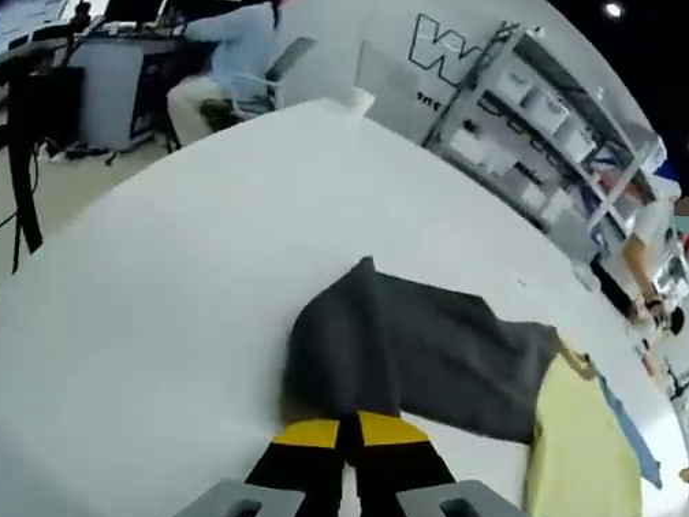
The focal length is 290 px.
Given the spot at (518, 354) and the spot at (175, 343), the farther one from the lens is the spot at (518, 354).
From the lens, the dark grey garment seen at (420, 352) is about 0.178 m away.
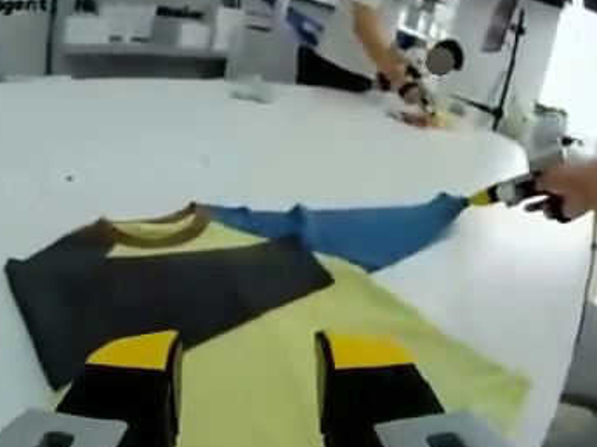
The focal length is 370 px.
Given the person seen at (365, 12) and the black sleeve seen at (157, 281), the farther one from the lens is the person.
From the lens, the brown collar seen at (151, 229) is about 0.381 m away.
